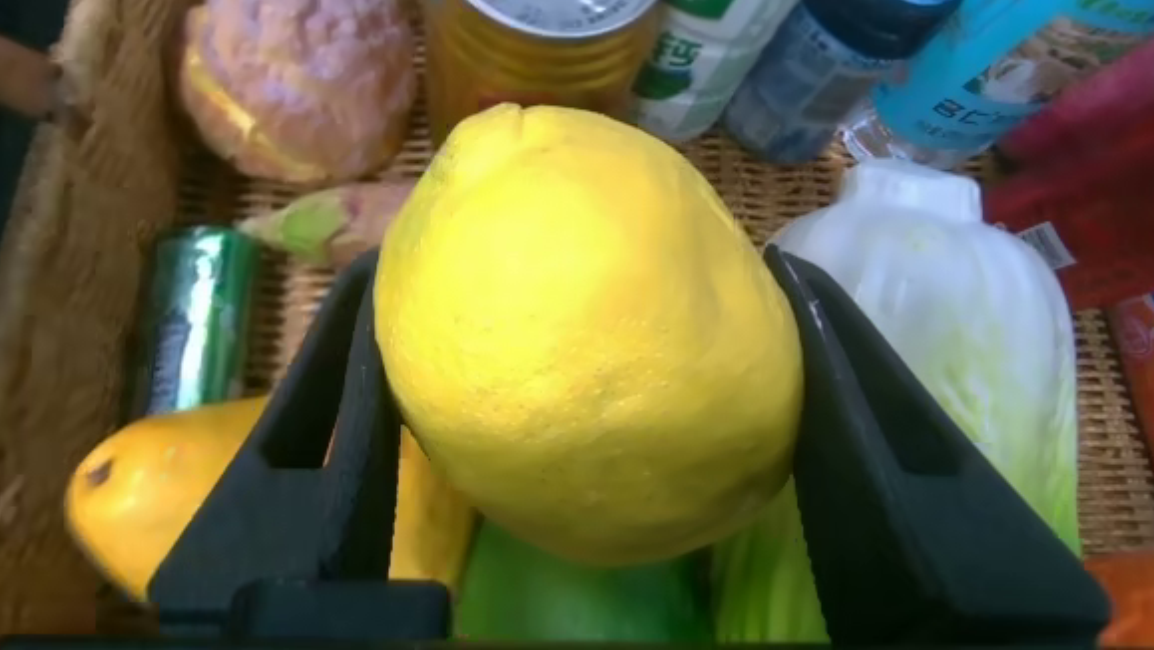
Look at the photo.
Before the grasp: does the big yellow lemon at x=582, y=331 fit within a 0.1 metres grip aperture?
Yes.

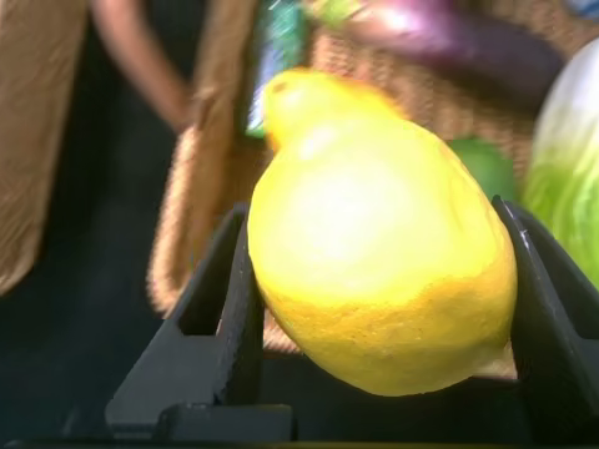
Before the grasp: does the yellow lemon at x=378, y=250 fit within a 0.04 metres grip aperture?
No.

